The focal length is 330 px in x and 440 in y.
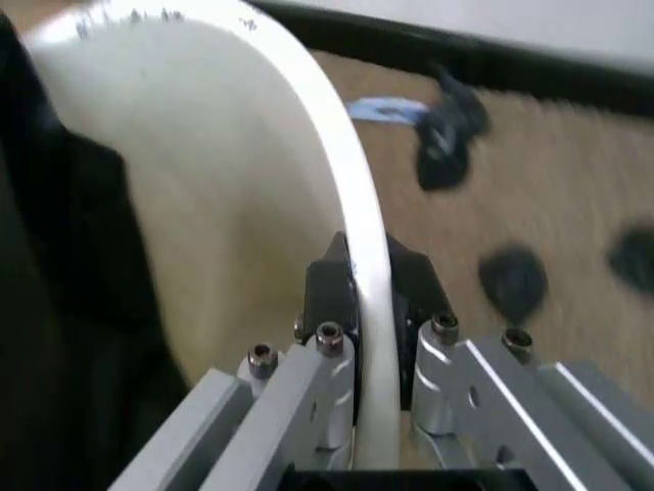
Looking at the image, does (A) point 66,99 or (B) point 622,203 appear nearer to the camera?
(A) point 66,99

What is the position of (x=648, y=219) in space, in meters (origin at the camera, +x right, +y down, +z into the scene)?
(0.329, -0.021, 0.329)

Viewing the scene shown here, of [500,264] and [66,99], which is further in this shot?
[500,264]

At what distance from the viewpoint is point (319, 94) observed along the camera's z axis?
0.435 feet

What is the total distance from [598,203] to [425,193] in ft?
0.575

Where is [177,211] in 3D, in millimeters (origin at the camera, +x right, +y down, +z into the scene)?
(-91, -17, 210)

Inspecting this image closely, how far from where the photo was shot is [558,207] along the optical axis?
35.0cm

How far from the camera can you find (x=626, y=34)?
0.308 m

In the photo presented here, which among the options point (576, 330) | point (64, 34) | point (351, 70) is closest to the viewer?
point (64, 34)

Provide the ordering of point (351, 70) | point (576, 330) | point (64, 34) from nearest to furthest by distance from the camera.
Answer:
point (64, 34) → point (576, 330) → point (351, 70)

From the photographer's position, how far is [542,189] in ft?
1.175

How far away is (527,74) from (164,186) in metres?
0.384

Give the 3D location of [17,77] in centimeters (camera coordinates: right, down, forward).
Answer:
(-13.8, -5.8, 15.0)

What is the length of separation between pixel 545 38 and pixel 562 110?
0.072m

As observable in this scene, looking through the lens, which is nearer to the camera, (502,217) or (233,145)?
(233,145)

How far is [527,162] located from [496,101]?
0.066 meters

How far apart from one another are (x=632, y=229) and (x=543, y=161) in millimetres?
96

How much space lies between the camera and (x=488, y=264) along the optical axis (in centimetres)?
35.0

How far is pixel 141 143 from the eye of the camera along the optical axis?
0.612ft

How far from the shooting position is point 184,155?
191 mm

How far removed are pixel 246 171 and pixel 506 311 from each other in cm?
28.6

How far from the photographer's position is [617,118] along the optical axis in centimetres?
35.7

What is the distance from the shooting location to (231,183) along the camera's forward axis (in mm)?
195
